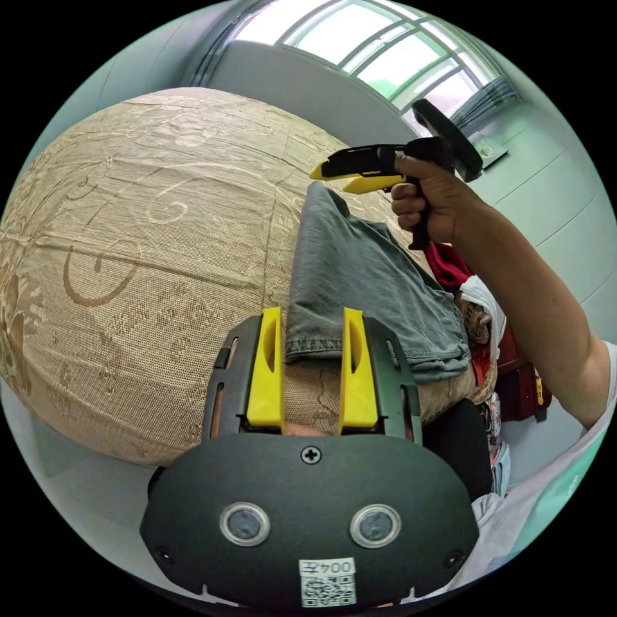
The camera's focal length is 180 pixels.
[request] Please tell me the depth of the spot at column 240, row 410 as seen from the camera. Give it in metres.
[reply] 0.064 metres
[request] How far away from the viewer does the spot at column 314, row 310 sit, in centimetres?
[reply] 19.1 centimetres
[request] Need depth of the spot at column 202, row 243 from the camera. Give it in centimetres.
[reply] 17.0 centimetres
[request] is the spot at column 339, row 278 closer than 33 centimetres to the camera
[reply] yep
